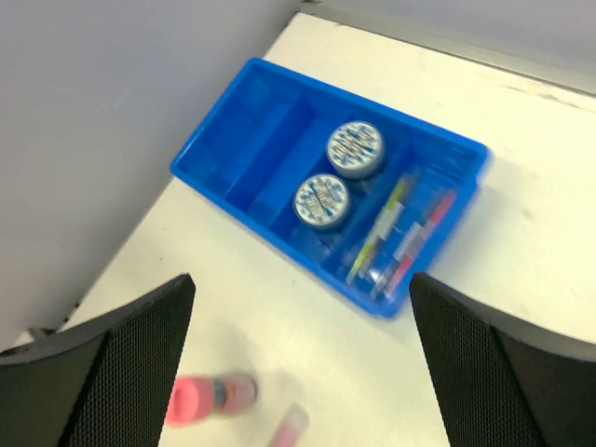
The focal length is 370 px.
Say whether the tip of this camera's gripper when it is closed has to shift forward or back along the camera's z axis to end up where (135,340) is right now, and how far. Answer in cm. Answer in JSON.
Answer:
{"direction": "back", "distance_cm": 5.2}

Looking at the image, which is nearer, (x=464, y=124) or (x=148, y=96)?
(x=464, y=124)

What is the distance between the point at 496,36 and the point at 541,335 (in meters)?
0.512

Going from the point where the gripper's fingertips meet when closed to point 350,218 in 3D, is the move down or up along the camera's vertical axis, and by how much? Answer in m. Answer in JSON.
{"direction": "up", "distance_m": 0.030}

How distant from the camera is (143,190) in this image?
0.620 metres

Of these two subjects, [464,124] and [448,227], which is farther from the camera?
[464,124]

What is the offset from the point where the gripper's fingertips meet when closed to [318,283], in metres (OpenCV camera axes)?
(0.017, 0.050, 0.307)

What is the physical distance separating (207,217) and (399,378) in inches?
13.59

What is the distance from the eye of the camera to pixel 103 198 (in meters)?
0.576

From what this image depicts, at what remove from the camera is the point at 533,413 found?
0.069m

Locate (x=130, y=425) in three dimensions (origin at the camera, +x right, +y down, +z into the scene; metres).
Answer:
(-0.045, 0.051, 0.094)

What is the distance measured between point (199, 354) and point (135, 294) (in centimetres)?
15.2

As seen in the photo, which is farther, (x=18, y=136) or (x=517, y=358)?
(x=18, y=136)

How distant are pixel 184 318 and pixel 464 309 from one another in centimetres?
9.6

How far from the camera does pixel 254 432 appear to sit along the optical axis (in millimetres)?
424

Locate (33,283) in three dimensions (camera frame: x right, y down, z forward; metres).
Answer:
(-0.420, 0.084, 0.557)

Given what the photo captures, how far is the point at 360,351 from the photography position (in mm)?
413

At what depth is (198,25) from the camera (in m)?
0.554

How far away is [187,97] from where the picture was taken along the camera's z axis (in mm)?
600

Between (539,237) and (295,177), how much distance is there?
0.303 m

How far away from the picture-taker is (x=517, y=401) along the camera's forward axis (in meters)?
0.074

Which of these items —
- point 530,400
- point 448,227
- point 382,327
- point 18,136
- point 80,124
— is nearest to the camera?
point 530,400

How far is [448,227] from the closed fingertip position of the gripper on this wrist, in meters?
0.240

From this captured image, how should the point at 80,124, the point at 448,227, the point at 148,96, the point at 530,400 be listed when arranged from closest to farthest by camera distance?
1. the point at 530,400
2. the point at 448,227
3. the point at 80,124
4. the point at 148,96

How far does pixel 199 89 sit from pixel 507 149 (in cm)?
47.5

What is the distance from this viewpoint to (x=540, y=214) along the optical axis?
0.395 m

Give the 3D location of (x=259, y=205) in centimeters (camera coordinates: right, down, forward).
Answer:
(-6.5, -3.4, 51.8)
